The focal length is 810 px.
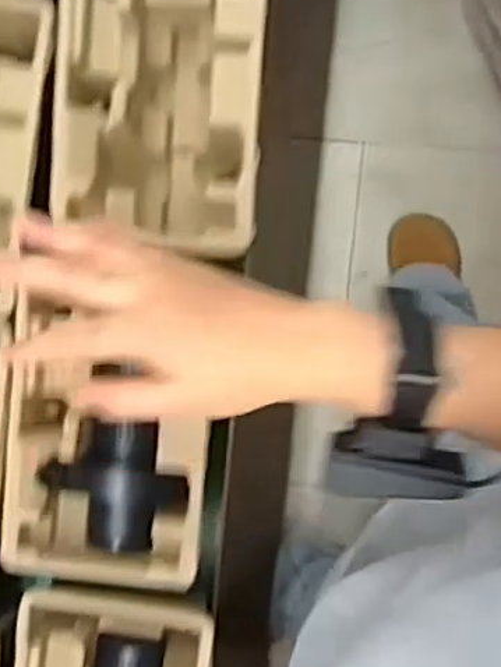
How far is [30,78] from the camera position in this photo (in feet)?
1.899

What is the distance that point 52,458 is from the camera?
0.579m

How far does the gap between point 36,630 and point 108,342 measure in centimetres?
29.1

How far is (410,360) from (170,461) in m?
0.237

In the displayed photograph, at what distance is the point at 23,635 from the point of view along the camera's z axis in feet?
1.870

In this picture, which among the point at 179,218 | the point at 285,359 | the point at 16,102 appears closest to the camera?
the point at 285,359

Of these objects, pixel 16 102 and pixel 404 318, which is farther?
pixel 16 102

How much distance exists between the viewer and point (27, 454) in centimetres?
57.4

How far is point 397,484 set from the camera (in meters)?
0.404

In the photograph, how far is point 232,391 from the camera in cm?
40.6

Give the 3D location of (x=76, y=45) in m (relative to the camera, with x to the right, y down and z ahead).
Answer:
(-0.126, -0.205, 0.586)

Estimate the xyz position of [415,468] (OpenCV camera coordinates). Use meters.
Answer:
(0.080, 0.067, 0.401)

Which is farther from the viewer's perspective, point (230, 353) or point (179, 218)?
point (179, 218)

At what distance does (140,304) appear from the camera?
0.401 meters

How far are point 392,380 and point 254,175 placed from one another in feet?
0.765

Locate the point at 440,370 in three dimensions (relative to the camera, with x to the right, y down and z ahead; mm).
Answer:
(90, 19, 397)

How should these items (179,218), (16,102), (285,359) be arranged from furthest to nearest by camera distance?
(179,218), (16,102), (285,359)

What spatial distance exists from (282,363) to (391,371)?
0.172 ft

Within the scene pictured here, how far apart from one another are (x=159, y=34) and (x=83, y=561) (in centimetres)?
41.4

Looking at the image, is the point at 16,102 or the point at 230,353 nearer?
the point at 230,353

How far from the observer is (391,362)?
15.53 inches

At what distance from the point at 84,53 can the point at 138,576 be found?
38.5 centimetres

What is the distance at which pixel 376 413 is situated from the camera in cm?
39.9
